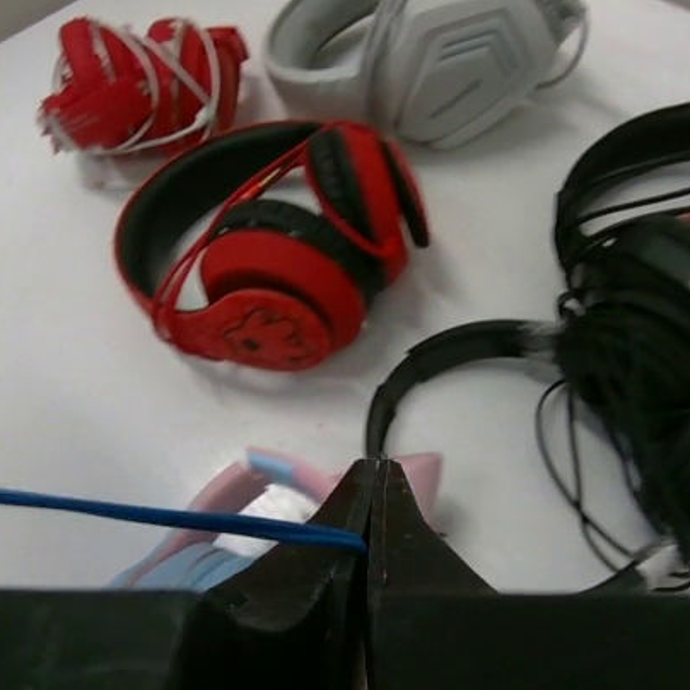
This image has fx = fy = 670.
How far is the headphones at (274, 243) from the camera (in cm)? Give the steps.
True size ≈ 14.9 cm
Opposite edges: (153, 317), (407, 164)
Size in pixels = √((407 - 153)² + (317 - 164)²) = 297 px
Depth = focal length × true size / size in pixels = 670 × 14.9 / 297 = 33.6 cm
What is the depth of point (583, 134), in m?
0.438
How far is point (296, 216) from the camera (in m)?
0.314
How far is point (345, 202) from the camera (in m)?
0.322
